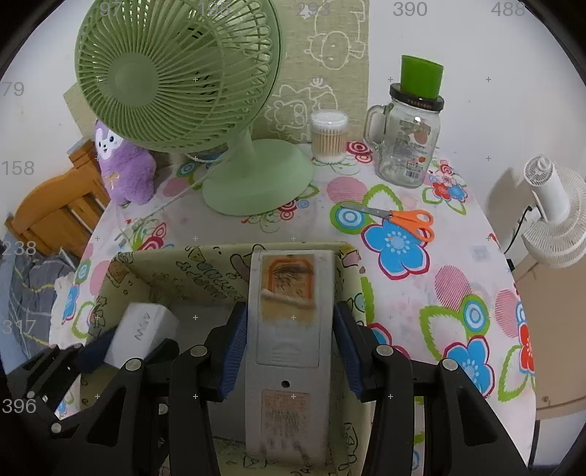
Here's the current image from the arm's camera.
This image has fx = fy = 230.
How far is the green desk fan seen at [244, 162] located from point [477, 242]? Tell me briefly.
About 34.8 cm.
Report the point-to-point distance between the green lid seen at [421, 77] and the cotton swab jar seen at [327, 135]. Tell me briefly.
About 16.4 cm.
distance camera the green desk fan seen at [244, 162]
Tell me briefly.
29.8 cm.
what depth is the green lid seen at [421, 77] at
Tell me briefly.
Close to 16.5 cm.
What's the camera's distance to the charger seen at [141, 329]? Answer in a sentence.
The depth is 12.3 cm.
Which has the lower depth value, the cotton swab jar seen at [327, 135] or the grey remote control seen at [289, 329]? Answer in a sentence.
The grey remote control is closer to the camera.
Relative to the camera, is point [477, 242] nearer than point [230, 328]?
No.
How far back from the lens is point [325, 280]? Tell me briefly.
About 11.5 cm.
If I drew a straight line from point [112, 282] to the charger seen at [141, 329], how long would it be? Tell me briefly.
roughly 6.0 cm
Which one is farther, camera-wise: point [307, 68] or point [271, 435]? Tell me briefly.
point [307, 68]
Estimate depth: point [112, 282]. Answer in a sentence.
That's 14.5 cm.
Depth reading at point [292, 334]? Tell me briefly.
Depth: 10.2 cm.
